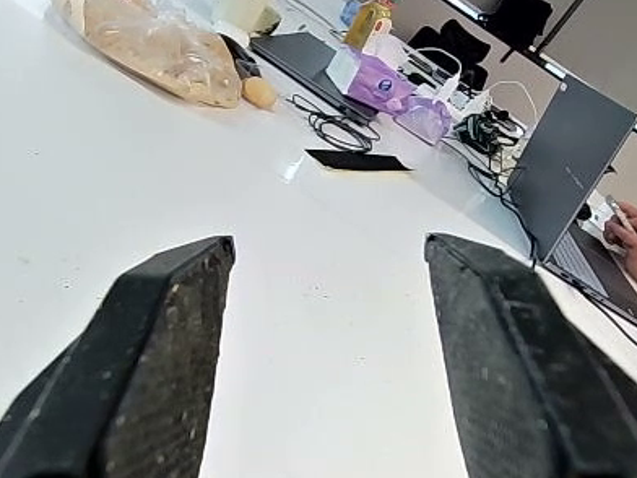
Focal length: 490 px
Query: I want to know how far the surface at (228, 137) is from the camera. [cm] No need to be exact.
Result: Looks like 51 cm.
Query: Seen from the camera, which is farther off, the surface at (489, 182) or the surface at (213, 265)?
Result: It's the surface at (489, 182).
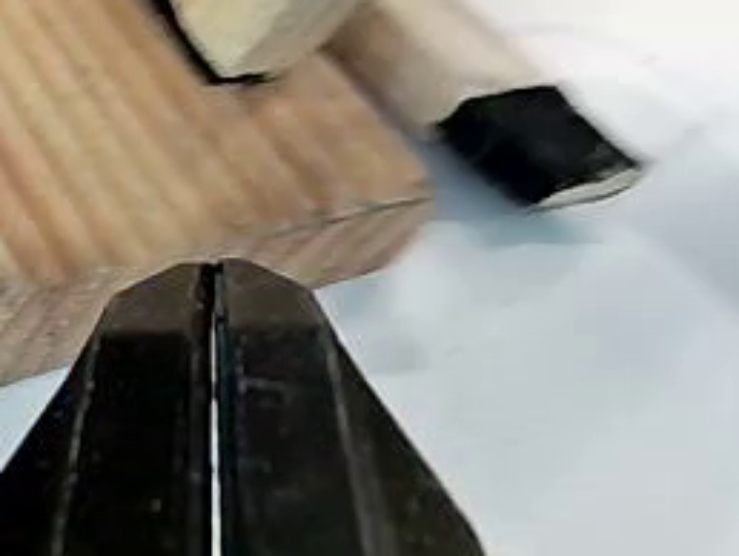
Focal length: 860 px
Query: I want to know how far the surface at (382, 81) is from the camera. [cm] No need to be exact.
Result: Looks like 20 cm.
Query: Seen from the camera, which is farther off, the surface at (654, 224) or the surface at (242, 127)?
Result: It's the surface at (654, 224).
